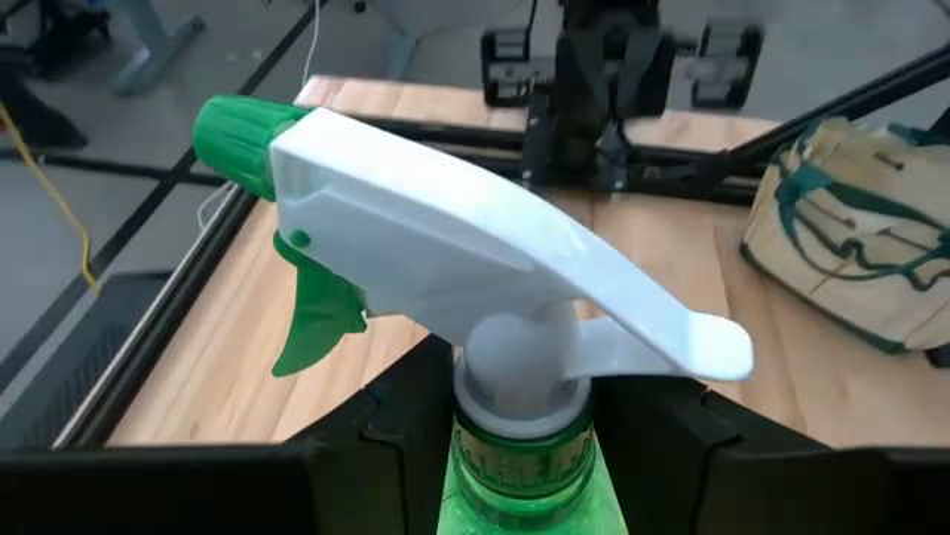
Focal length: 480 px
Q1. Tap the green spray bottle at 413,237 on its right side, camera view. Does the green spray bottle at 413,237 end up closer or farther, relative to the green nozzle cap at 239,124?
A1. closer

Q2. If a banner gradually covered the image from the top down, which of the green spray bottle at 413,237 or the green nozzle cap at 239,124 would be hidden first?
A2. the green nozzle cap

Q3. If the arm adds an item to the left end of the row formed by the green nozzle cap at 239,124 and the green spray bottle at 413,237, which one does it go next to, the green spray bottle at 413,237 or the green nozzle cap at 239,124?
A3. the green nozzle cap

